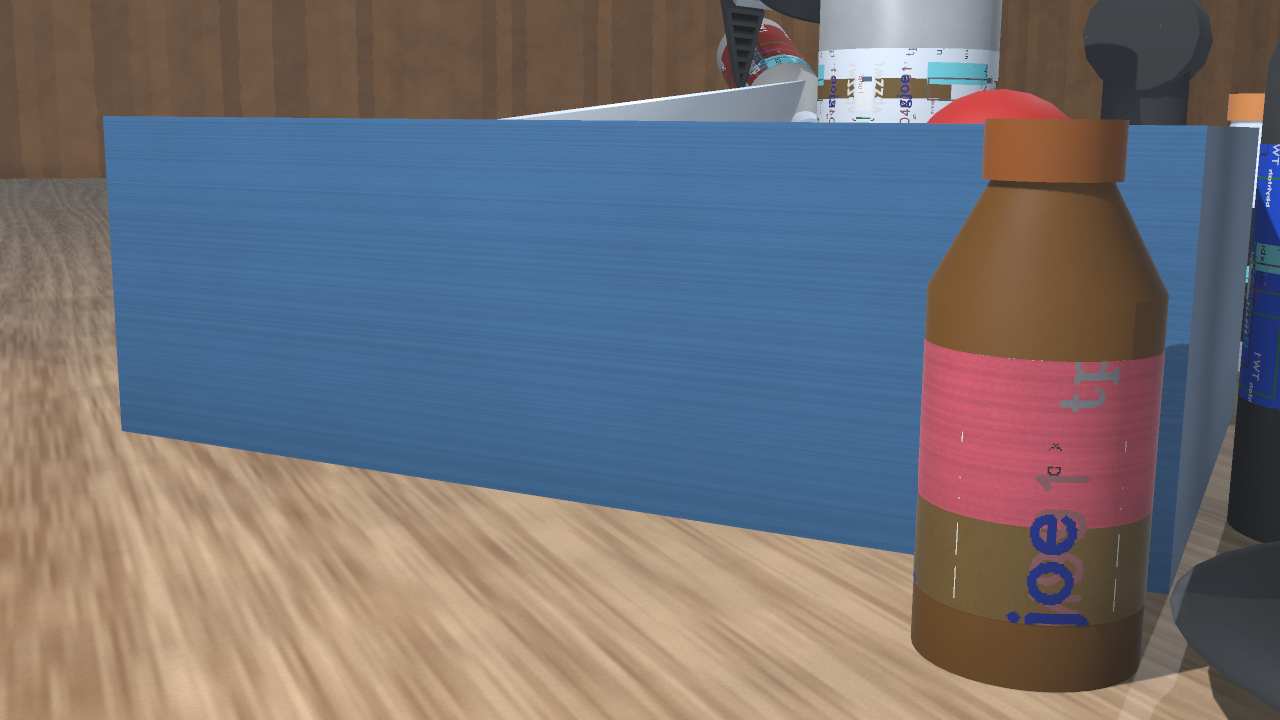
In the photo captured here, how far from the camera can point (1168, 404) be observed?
33.9 cm

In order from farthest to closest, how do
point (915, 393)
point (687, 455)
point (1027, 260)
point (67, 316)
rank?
point (67, 316), point (687, 455), point (915, 393), point (1027, 260)

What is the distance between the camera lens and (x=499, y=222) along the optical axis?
0.423 meters

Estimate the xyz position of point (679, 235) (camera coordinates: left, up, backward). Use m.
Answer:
(-0.012, 0.037, -0.394)

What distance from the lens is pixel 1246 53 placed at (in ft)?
13.016

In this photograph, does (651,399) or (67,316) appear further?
(67,316)

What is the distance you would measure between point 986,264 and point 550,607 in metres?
0.136

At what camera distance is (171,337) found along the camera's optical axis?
0.496 meters

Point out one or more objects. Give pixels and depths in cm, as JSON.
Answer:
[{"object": "bottle", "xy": [1040, 419], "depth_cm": 27.6}]

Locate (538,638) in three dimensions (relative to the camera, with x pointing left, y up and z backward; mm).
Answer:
(24, -65, -313)

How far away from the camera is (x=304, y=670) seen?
293 mm

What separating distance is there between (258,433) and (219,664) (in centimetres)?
19.7

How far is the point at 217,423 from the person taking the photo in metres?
0.492

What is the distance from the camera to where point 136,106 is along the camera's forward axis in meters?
2.706

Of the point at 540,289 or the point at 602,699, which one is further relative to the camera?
the point at 540,289

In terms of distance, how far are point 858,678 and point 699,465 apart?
0.398 ft

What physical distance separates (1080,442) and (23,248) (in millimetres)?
1169

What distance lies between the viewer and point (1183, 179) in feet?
1.080
